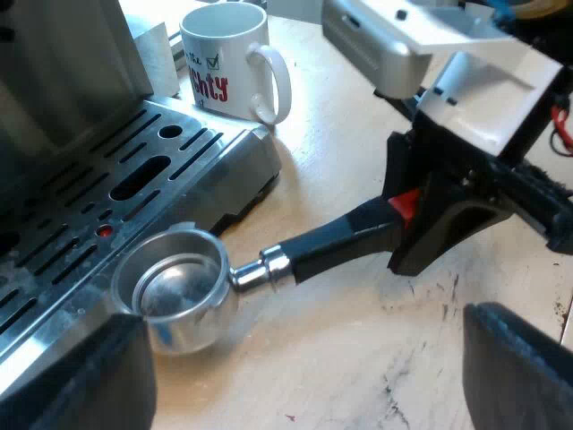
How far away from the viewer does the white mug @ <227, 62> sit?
48.9 centimeters
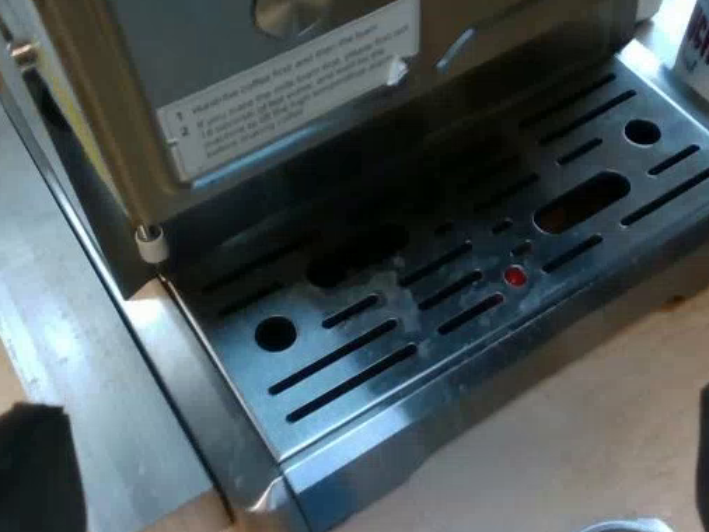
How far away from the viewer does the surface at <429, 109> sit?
43.2 centimeters
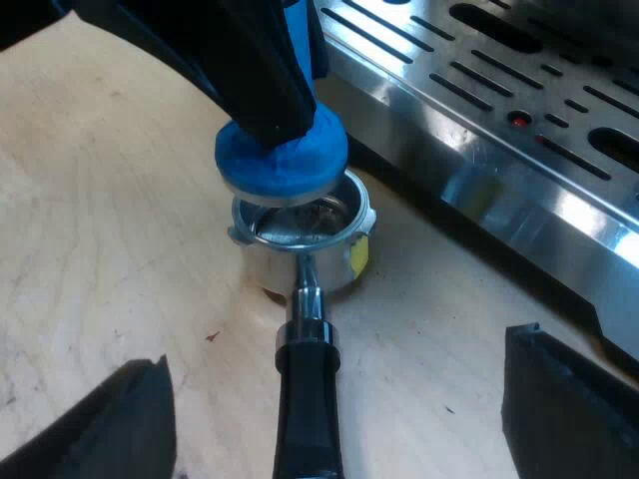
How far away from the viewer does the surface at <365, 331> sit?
26.8 centimeters
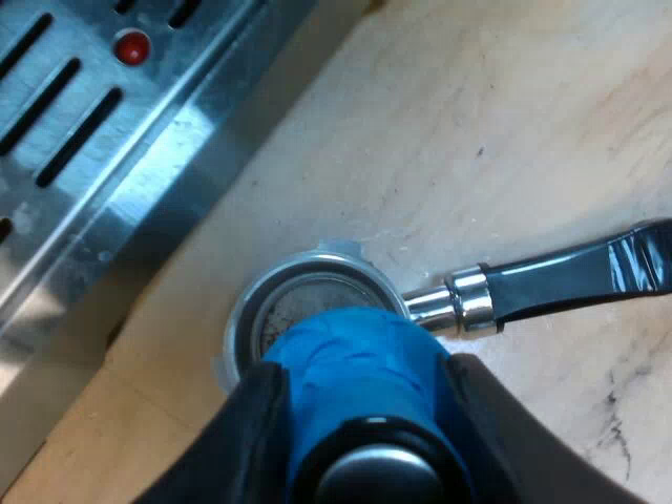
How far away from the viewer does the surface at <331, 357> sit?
12.9 centimeters
